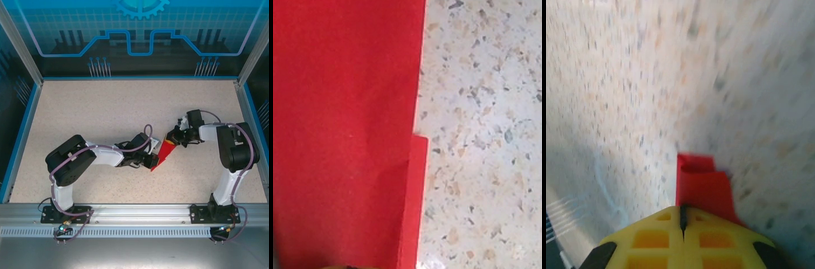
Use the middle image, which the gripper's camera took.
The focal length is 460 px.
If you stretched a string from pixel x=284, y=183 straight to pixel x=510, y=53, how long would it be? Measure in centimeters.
Approximately 8 cm.

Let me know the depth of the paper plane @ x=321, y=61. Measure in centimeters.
I'd say 9 cm.

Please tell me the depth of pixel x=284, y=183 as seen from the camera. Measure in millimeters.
88 mm.

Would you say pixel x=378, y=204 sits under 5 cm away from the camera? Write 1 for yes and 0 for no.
0

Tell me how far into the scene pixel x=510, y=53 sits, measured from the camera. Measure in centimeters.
Its depth is about 13 cm.

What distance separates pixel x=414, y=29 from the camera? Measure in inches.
The camera is 4 in from pixel x=414, y=29.

